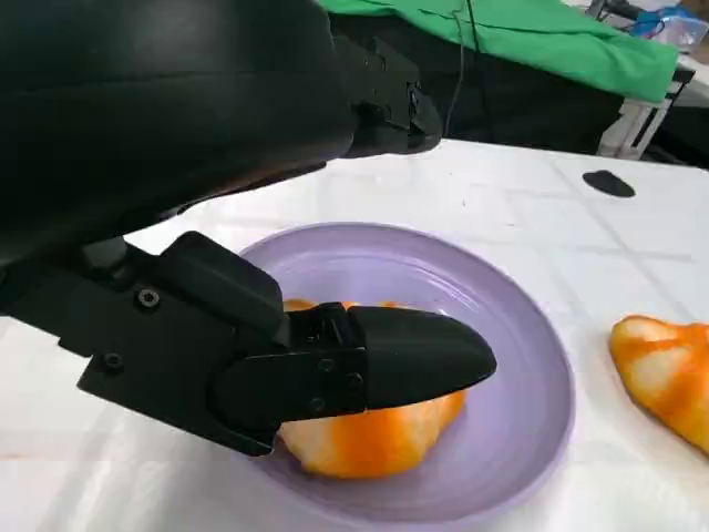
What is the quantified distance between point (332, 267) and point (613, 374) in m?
0.190

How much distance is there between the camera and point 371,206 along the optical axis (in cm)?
38.5

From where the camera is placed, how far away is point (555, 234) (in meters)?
0.395

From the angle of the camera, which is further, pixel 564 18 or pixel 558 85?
pixel 564 18

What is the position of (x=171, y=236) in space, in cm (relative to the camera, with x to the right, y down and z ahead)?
(-13.6, -2.2, 31.2)

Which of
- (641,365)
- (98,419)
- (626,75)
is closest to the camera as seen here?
(98,419)

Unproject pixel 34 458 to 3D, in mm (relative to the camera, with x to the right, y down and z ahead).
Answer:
(-138, 81, 182)

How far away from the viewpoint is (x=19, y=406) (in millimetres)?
198

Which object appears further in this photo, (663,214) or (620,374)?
(663,214)

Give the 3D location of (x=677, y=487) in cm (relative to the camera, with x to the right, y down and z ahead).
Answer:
(15.8, 11.0, 21.4)

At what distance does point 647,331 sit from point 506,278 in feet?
0.284

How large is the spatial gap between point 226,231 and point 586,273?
11.30 inches

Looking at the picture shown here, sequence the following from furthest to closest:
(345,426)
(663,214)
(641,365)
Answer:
1. (663,214)
2. (641,365)
3. (345,426)

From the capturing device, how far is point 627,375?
254mm

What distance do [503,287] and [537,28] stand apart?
0.596 metres

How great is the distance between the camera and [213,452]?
0.195m

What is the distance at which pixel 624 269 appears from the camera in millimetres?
366

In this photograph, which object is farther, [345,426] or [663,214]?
[663,214]

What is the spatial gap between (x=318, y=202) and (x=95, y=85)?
0.325 meters

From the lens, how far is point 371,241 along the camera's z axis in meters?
0.308

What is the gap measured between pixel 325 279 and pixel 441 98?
515mm

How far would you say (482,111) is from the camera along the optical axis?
0.714m

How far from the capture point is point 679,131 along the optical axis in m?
1.500
